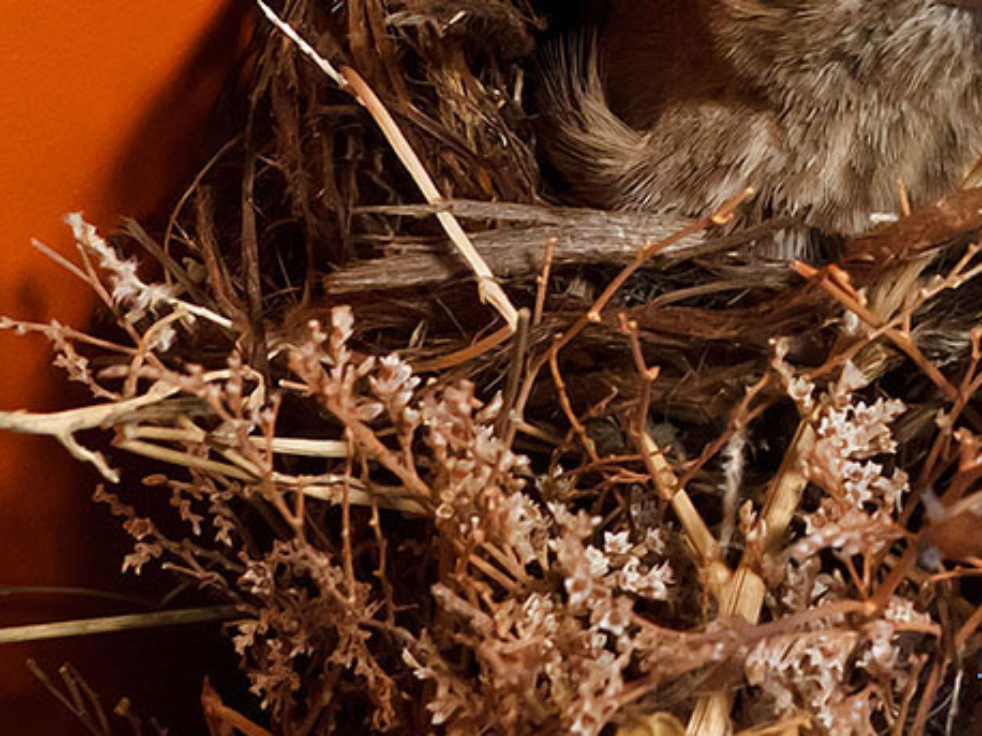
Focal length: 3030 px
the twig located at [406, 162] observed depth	17.5 cm
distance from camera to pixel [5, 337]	17.9 cm
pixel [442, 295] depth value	17.8 cm
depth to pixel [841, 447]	15.5 cm
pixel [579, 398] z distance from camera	17.4 cm
